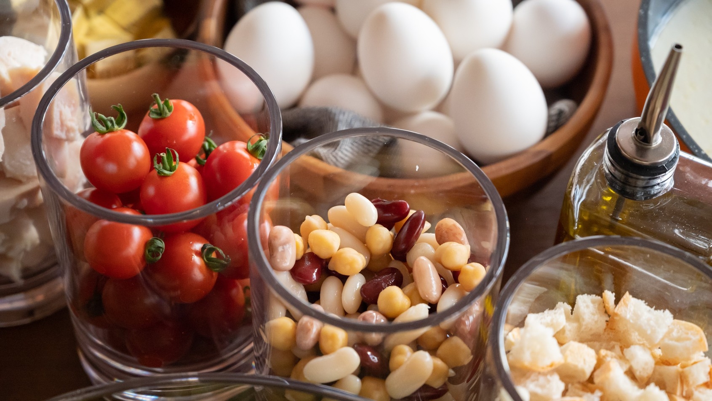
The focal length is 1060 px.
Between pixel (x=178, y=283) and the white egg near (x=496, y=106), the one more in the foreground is pixel (x=178, y=283).
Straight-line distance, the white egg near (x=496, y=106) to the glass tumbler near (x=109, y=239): 19.1 centimetres.
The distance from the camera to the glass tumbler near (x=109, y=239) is 36.6 centimetres.
